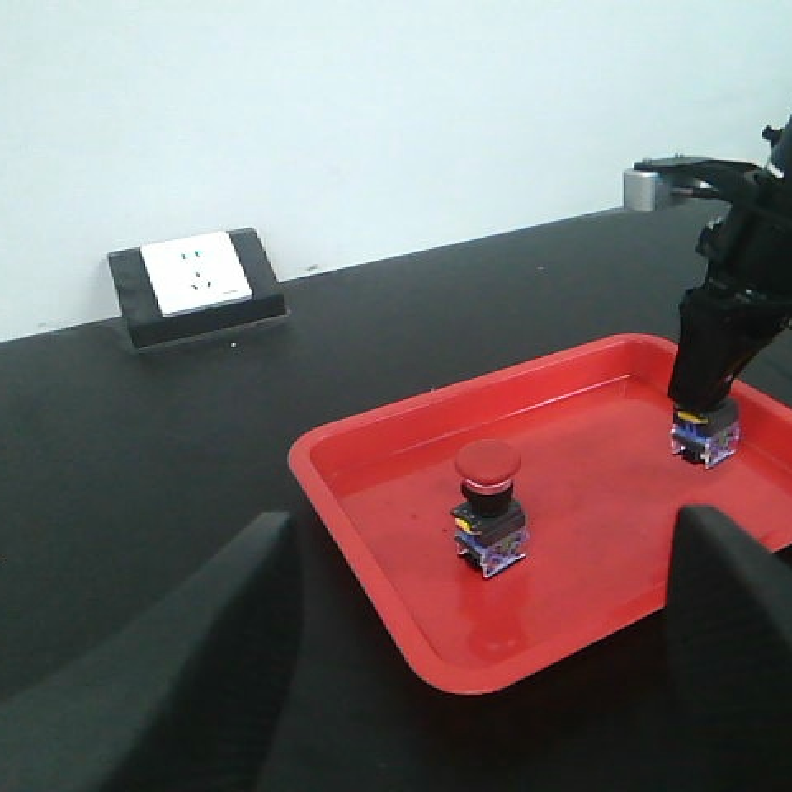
Q: Would the gripper have to move left or right to meet the tray?
A: right
Q: How much distance separates the camera from the tray, in mm? Leave out the unit.
A: 556
